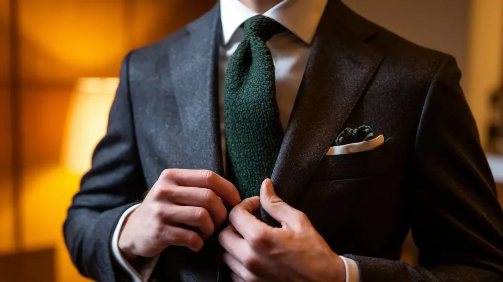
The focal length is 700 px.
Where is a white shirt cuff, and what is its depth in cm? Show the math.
Position in the image: (123, 261)
Opposite edges: (119, 218), (142, 281)
Apparent size = √((142 - 119)² + (281 - 218)²) = 67 px
Real size ≈ 10.1 cm
Distance from the camera = focal length × real size / apparent size = 700 × 10.1 / 67 = 105.5 cm
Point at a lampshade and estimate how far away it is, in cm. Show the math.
Position in the image: (86, 121)
Opposite edges: (71, 172), (99, 78)
Apparent size = √((99 - 71)² + (172 - 78)²) = 98 px
Real size ≈ 23.0 cm
Distance from the camera = focal length × real size / apparent size = 700 × 23.0 / 98 = 164.3 cm
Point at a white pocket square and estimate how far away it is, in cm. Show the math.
Position in the image: (356, 147)
Opposite edges: (326, 154), (383, 140)
Apparent size = √((383 - 326)² + (154 - 140)²) = 59 px
Real size ≈ 8.3 cm
Distance from the camera = focal length × real size / apparent size = 700 × 8.3 / 59 = 98.5 cm
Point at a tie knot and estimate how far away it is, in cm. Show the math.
Position in the image: (262, 27)
Opposite edges: (244, 26), (286, 29)
Apparent size = √((286 - 244)² + (29 - 26)²) = 42 px
Real size ≈ 6.1 cm
Distance from the camera = focal length × real size / apparent size = 700 × 6.1 / 42 = 101.7 cm
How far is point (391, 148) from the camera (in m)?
0.99
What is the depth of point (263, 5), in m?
1.07
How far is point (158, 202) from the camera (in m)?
0.95
